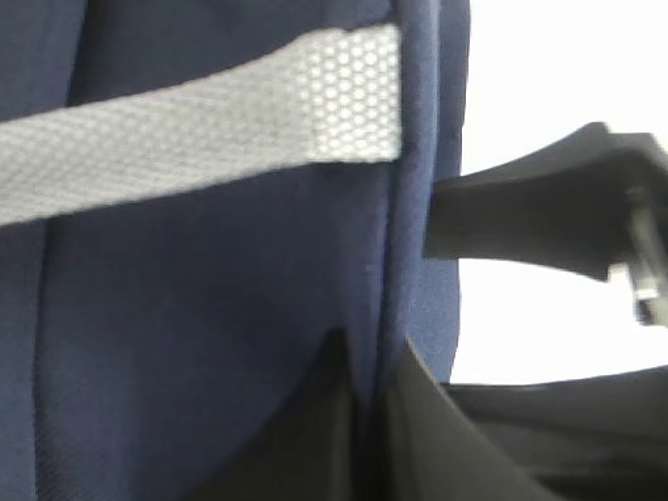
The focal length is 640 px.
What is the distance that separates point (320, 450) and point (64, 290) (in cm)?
8.0

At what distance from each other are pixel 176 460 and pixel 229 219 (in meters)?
0.052

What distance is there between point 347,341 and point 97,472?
0.065 meters

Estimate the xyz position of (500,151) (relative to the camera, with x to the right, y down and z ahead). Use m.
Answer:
(0.131, -0.078, 0.502)

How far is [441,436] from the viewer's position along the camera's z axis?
81mm

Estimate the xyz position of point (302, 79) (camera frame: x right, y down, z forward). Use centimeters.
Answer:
(-0.5, -2.7, 10.0)

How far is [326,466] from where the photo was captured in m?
0.074

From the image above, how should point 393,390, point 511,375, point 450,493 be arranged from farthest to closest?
point 511,375 → point 393,390 → point 450,493

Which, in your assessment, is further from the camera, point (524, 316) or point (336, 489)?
point (524, 316)

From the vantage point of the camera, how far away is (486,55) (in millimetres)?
480

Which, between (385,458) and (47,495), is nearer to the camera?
(385,458)

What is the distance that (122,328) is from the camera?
0.445 ft

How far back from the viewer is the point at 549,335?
56.2 centimetres

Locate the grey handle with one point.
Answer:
[172, 131]

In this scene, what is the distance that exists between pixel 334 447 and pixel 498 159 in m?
0.451

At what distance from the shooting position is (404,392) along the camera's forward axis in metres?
0.093

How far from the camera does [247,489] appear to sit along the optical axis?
0.068 metres

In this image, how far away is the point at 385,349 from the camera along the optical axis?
0.104m
